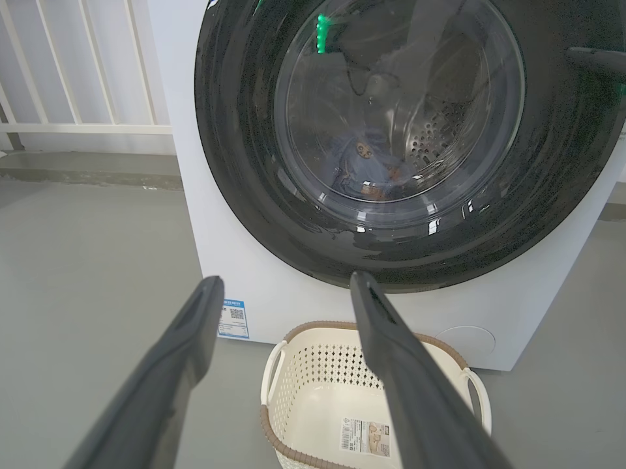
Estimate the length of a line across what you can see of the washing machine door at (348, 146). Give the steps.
True span: about 43.8 cm
Edge pixels: (203, 146), (613, 146)
Span in the image = 613 - 203 = 410 px
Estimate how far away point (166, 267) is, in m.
0.863
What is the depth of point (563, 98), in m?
0.299
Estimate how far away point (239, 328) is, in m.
0.614
